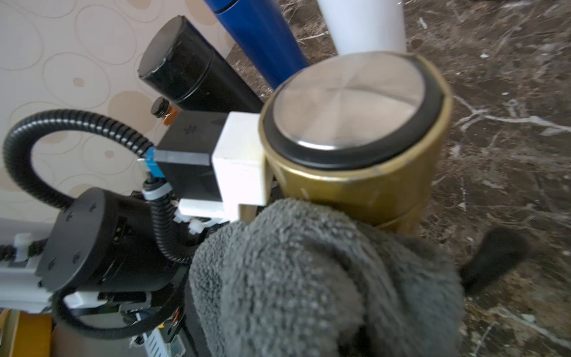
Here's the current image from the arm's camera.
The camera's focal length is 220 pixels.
- the surface at <470, 249> z-depth (mm): 205
- the surface at <354, 86> distance from lens (mm): 65
- viewer distance to the surface at <152, 73> (mm): 174
- depth of the surface at <464, 185> (mm): 224
- the surface at <437, 199> distance from lens (mm): 232
- the surface at <529, 59> distance from lens (mm): 231
- the surface at <514, 177> camera range (mm): 206
